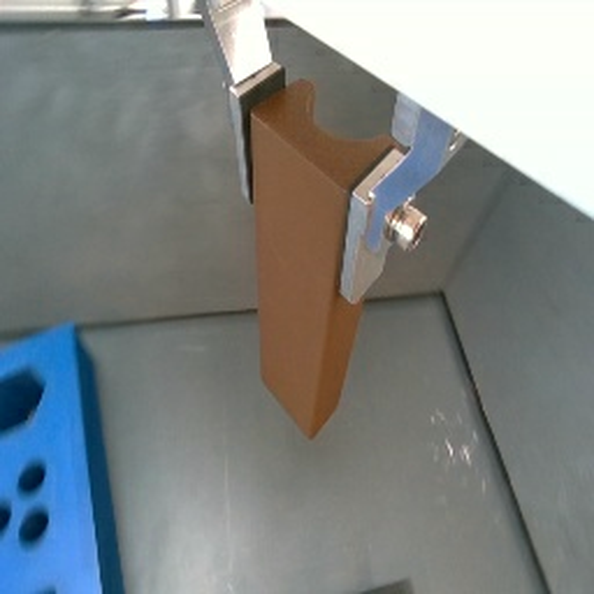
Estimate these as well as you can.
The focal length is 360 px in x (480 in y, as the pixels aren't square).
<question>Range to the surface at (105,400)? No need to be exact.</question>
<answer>approximately 34 cm</answer>
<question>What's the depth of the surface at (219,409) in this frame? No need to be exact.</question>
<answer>approximately 34 cm</answer>
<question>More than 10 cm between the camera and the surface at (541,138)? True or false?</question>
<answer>false</answer>
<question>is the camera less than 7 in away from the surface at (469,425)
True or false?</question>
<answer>false</answer>
